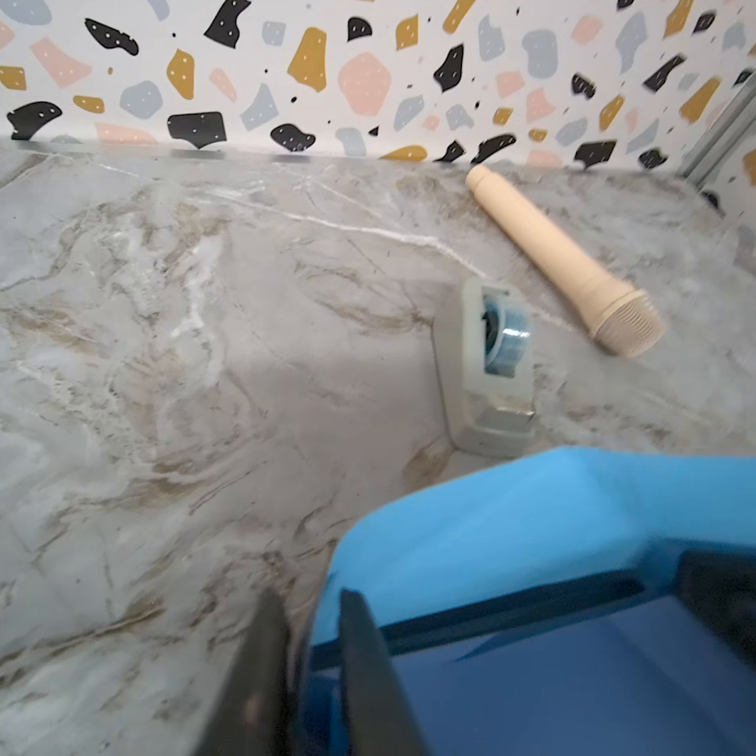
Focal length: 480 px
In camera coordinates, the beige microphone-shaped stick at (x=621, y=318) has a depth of 38.4 cm.
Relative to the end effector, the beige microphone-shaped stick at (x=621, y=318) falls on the right.
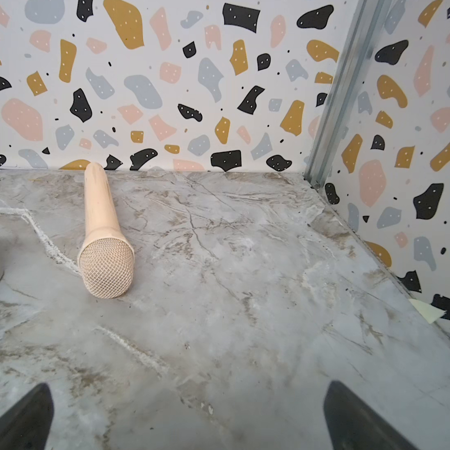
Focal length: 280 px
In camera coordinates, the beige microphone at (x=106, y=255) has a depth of 22.6 cm.
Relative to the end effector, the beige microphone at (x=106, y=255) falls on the left.
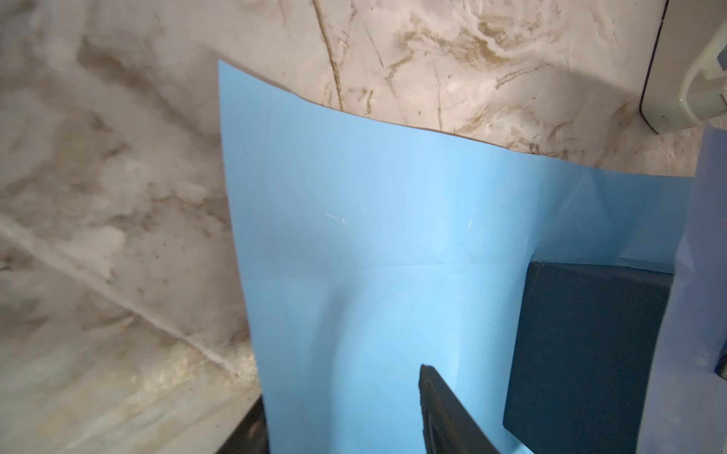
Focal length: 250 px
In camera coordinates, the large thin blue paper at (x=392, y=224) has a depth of 14.3 cm.
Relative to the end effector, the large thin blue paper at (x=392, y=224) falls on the right.
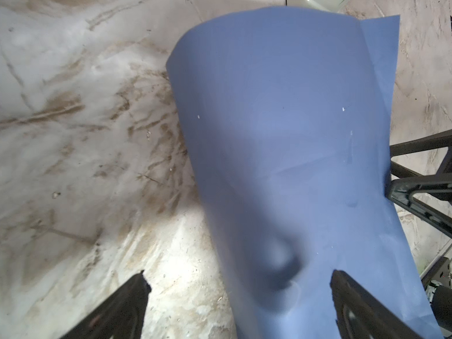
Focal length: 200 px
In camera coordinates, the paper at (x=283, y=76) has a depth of 10.3 cm.
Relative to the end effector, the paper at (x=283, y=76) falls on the right.
